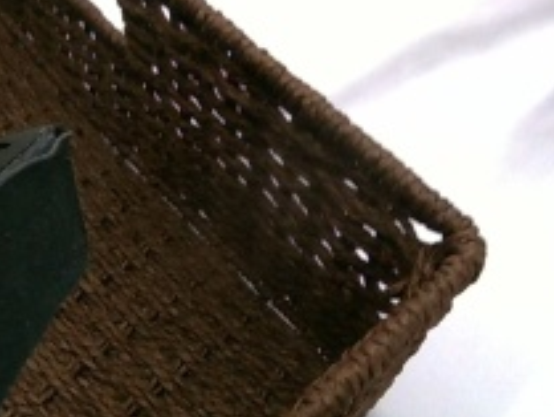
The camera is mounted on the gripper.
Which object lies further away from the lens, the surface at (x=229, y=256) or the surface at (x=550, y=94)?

surface at (x=550, y=94)

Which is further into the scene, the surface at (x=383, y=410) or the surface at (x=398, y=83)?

surface at (x=398, y=83)

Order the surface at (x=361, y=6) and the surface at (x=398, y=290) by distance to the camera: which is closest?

surface at (x=398, y=290)

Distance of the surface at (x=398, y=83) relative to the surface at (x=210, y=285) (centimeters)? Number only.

16.8

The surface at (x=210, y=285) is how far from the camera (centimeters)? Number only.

24.7

